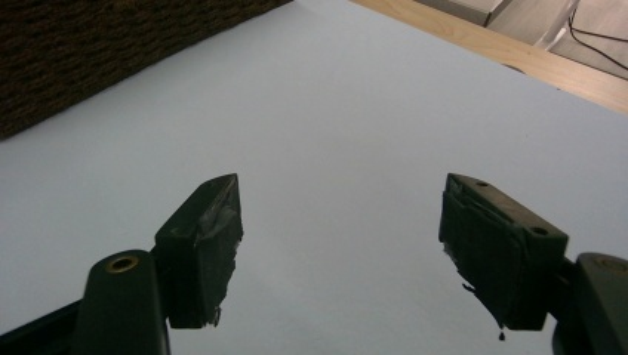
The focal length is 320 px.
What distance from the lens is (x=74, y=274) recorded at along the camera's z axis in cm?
21.8

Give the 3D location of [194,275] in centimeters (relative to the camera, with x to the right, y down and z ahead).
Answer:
(-2.5, 2.1, 6.8)

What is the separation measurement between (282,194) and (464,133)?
0.582ft

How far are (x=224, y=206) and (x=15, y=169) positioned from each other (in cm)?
29.1

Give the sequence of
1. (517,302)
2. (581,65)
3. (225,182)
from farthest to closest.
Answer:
(581,65) > (225,182) > (517,302)

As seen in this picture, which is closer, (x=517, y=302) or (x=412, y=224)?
(x=517, y=302)

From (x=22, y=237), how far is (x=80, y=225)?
3.9 centimetres

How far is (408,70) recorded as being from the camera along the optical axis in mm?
351

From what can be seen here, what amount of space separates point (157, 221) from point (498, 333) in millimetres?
246

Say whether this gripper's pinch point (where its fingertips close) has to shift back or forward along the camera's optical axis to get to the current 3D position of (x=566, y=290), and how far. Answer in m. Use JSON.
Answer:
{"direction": "back", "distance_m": 0.047}

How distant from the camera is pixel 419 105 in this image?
318 millimetres

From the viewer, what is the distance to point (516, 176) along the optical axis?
270 mm

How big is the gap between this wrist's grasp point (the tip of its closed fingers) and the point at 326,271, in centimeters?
12.5

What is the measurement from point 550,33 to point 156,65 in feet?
5.610

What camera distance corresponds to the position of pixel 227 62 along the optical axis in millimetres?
354

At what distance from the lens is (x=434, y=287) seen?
0.217 metres

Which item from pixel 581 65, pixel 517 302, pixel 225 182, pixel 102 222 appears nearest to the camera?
pixel 517 302

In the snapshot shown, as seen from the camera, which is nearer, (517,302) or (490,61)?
(517,302)

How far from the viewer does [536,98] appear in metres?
0.326

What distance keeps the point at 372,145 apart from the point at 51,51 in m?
0.289

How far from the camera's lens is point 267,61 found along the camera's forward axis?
35.7cm

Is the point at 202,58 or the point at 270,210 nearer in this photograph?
the point at 270,210

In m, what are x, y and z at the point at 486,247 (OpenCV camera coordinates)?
(0.042, 0.017, 0.078)

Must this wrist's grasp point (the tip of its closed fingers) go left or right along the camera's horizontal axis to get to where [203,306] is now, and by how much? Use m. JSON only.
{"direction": "left", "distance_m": 0.033}

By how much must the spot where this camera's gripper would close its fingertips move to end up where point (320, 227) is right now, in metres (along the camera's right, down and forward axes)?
(-0.003, 0.031, 0.129)

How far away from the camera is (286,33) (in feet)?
1.279

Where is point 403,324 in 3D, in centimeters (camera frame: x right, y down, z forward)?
(5.7, 9.4, 20.4)
